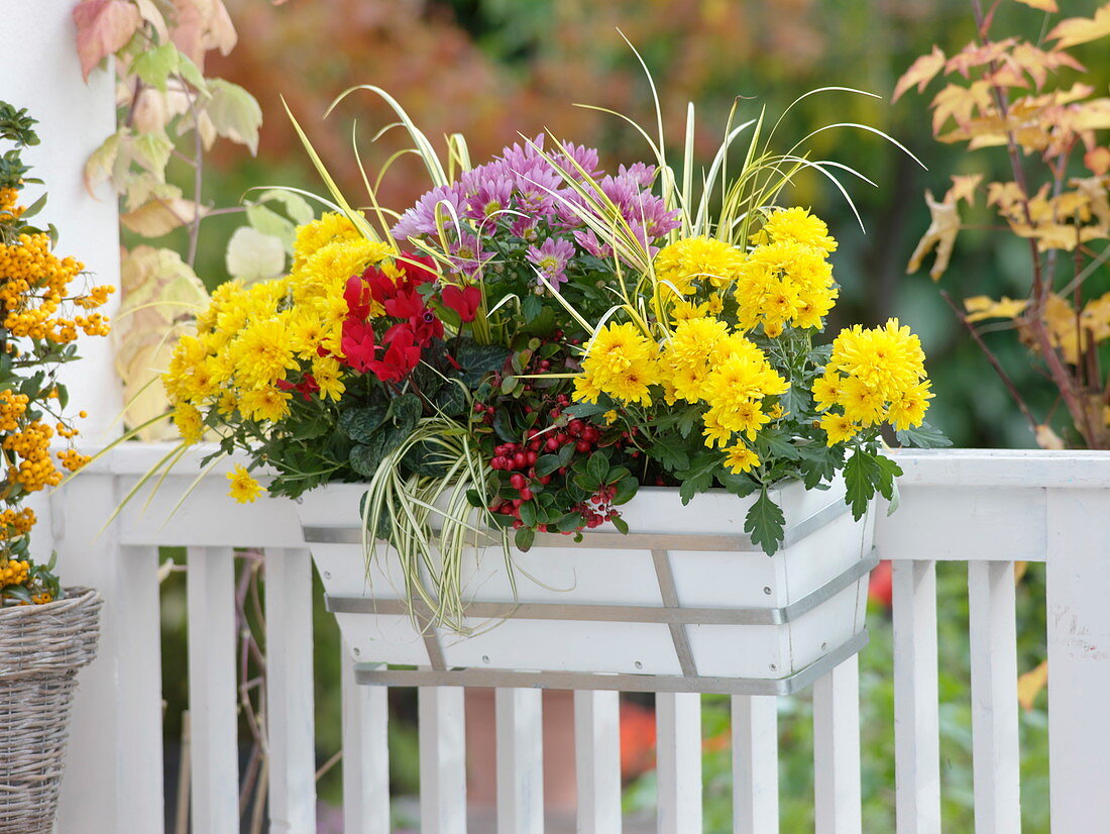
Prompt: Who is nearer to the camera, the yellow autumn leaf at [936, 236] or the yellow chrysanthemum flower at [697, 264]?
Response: yellow chrysanthemum flower

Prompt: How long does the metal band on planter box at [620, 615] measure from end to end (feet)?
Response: 1.6

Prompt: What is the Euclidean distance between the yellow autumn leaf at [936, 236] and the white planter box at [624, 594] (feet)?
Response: 2.6

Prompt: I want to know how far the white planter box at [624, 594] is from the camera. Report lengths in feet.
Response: 5.0

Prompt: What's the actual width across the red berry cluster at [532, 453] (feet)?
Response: 0.4

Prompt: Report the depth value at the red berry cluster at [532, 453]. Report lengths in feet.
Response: 4.8

